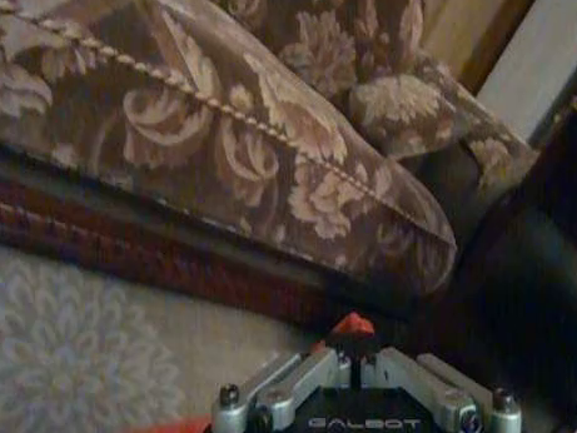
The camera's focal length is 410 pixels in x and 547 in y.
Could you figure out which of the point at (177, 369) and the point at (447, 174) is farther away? the point at (447, 174)
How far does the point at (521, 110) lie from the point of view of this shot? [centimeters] 238.2 cm
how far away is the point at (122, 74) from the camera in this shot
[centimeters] 64.2 cm
